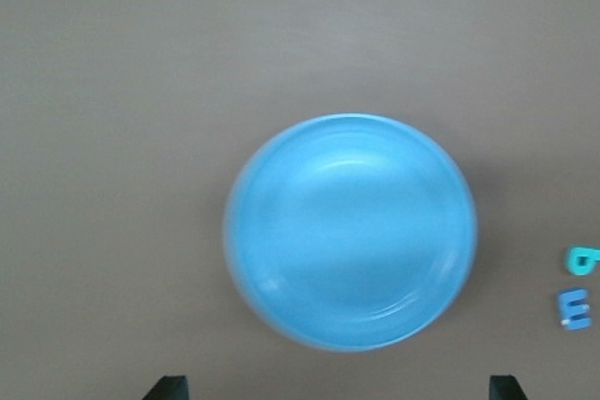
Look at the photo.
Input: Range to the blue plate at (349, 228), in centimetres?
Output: 42.6 cm
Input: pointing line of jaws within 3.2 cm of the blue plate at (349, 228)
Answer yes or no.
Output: yes
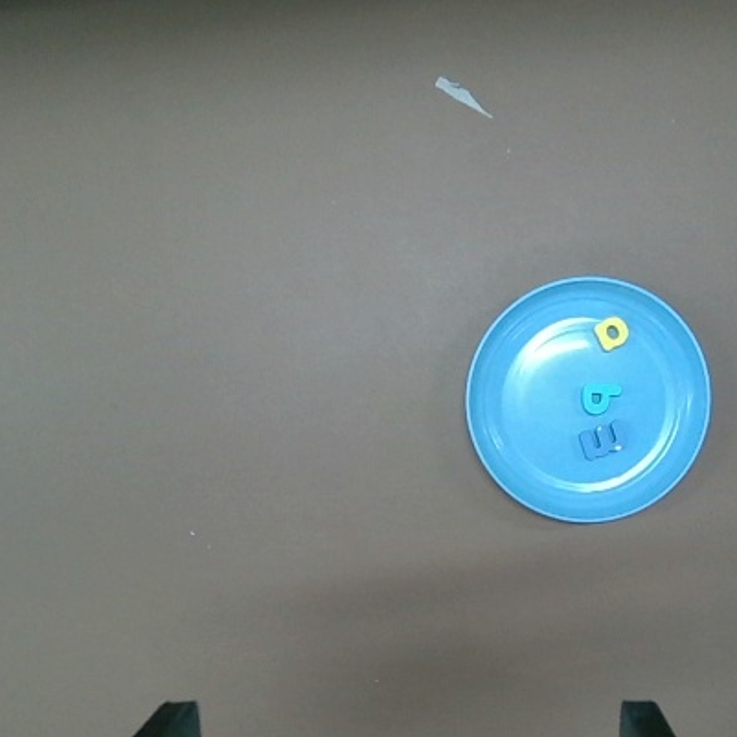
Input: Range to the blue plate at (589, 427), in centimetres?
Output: 58.7 cm
